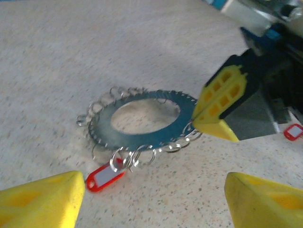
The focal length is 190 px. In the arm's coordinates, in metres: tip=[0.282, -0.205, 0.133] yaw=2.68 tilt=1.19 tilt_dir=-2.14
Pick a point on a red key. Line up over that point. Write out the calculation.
Red key: at (105, 176)
Spot straight below the gripper: (124, 225)
Offset right in the image: about -0.027 m
Offset up in the image: about 0.046 m
Image right, in the arm's axes = (cos(yaw), sin(yaw)) = (cos(2.68), sin(2.68)) = (-0.895, 0.445)
Image up, in the arm's axes = (-sin(yaw), cos(yaw)) = (-0.445, -0.895)
Move = offset right * image right + offset up * image up = -0.027 * (-0.895, 0.445) + 0.046 * (-0.445, -0.895) = (0.004, -0.053) m
New position = tip + move = (0.282, -0.205) + (0.004, -0.053) = (0.286, -0.258) m
Distance to move = sqrt(0.004^2 + (-0.053)^2) = 0.053 m
Lined up before the move (within 0.02 m)? 0.053 >= 0.02, so no
